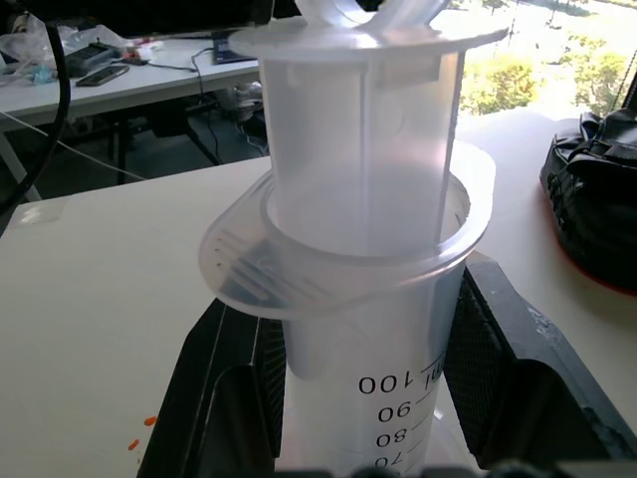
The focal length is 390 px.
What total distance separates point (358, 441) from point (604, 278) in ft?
1.030

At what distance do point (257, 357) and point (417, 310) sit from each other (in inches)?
1.07

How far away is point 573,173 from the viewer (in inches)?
12.76

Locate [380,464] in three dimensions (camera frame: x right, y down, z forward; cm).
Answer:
(1.5, 5.2, 8.7)

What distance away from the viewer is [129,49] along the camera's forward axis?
3.600ft

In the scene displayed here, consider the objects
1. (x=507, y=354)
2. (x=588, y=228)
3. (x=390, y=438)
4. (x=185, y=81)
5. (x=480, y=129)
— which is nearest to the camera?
(x=507, y=354)

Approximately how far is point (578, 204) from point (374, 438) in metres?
0.316

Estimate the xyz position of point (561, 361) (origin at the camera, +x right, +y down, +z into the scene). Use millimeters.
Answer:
(38, 19, 59)

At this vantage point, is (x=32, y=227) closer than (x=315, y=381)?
No

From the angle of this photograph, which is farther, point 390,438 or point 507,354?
point 390,438

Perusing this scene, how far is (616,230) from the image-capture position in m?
0.295

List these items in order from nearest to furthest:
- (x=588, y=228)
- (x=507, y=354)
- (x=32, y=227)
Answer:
1. (x=507, y=354)
2. (x=588, y=228)
3. (x=32, y=227)

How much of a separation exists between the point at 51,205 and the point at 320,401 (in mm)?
502

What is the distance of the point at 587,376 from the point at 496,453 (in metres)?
0.021

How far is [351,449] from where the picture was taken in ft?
0.277

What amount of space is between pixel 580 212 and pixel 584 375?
0.310 meters

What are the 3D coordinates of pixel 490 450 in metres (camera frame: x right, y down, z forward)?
(0.030, 0.037, 0.067)

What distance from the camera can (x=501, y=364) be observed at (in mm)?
61

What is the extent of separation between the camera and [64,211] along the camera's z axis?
17.59 inches

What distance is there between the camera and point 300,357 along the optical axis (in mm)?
75

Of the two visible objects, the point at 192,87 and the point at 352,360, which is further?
the point at 192,87

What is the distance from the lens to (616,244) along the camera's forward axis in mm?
293

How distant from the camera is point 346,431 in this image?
0.081 m
